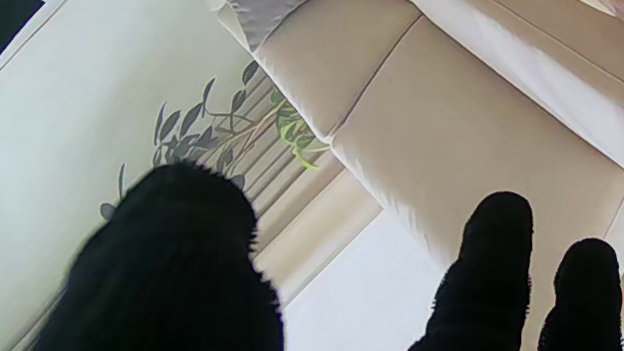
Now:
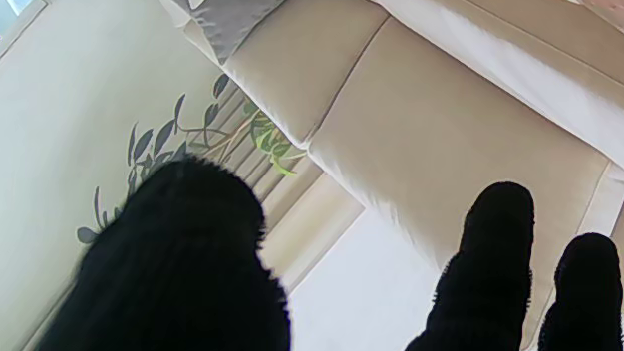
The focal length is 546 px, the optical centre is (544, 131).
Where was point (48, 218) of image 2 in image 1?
[72, 189]
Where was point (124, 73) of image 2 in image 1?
[156, 52]
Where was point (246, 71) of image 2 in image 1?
[276, 60]
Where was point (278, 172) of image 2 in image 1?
[300, 164]
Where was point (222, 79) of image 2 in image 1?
[252, 66]
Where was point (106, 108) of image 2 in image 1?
[136, 85]
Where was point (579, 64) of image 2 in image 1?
[611, 79]
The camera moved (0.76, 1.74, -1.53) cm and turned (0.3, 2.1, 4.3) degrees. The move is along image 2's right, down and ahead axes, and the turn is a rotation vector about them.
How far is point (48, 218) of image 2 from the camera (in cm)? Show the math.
Match in image 1: (72, 189)
Lens distortion: too large to triangulate
Estimated depth ~ 78.4 cm
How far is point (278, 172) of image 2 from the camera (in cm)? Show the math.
Match in image 1: (300, 164)
Lens distortion: small
Without the rotation = (300, 164) rotated by (-0.3, -2.1, -4.3) degrees = (279, 187)
Parallax in y = 187 - 172 = 15 px
Pixels from centre = 187 - 131 = 56 px
Depth = (focal length * move down - pixels from centre * move ahead) / parallax = (546 * 1.74 - 56 * (-1.53)) / 15 = (950.04 - (-85.68)) / 15 = 1035.72 / 15 = 69.0 cm
